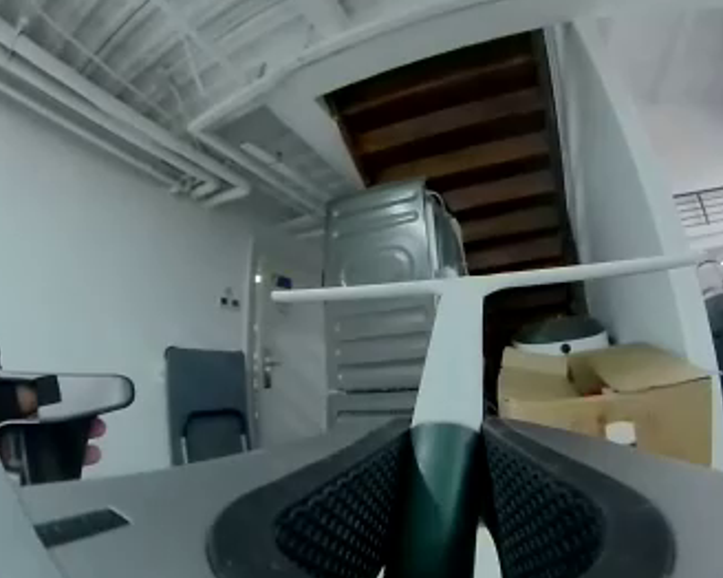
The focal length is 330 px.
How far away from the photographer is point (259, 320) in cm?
286.3

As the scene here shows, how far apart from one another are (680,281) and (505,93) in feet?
4.632

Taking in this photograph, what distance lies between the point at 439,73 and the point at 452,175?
62.9 centimetres

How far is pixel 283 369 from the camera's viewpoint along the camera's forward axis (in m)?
2.977

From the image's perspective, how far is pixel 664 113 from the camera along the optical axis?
3.990 metres

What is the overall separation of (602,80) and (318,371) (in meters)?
3.177

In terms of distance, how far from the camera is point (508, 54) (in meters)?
1.364

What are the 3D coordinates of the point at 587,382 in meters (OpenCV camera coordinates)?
(0.806, 0.374, 1.030)

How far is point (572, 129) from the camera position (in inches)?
63.80

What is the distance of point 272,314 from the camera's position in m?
2.986

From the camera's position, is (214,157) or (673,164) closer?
(214,157)

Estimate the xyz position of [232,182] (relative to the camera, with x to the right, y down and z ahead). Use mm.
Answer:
(-895, -696, 2230)

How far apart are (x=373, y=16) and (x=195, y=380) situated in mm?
2292

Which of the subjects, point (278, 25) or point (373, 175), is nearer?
point (278, 25)

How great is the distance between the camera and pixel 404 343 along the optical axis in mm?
1211

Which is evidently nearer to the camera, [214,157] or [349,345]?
[349,345]

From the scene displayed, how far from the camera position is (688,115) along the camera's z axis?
374.8 centimetres

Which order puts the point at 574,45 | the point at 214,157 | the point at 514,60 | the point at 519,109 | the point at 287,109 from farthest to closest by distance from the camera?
1. the point at 214,157
2. the point at 287,109
3. the point at 519,109
4. the point at 514,60
5. the point at 574,45

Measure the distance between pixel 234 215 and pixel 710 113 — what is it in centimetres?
794.6

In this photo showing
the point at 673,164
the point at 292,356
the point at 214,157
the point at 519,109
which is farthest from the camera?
the point at 673,164

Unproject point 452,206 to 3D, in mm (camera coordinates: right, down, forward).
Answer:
(590, -548, 2098)

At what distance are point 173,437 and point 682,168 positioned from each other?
7.784m

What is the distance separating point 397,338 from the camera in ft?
4.022
